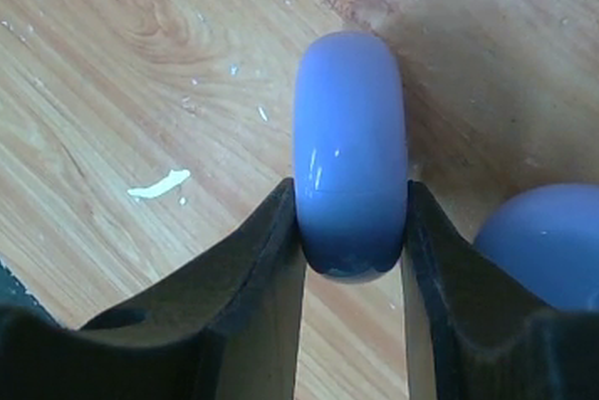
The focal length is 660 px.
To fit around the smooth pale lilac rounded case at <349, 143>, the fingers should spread 0.020 meters.
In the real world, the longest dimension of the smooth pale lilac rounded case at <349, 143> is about 0.046 meters.
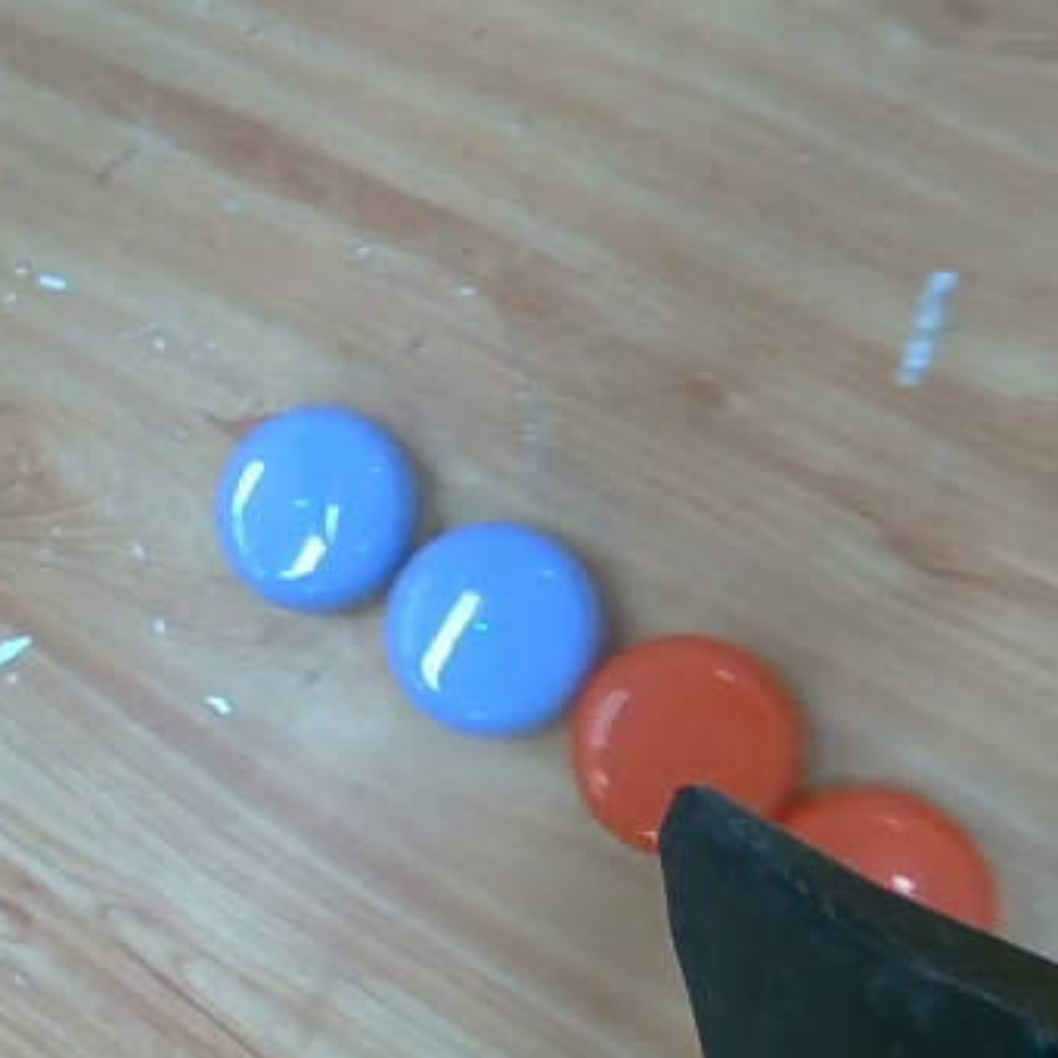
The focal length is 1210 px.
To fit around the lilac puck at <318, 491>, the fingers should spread 0.048 meters.
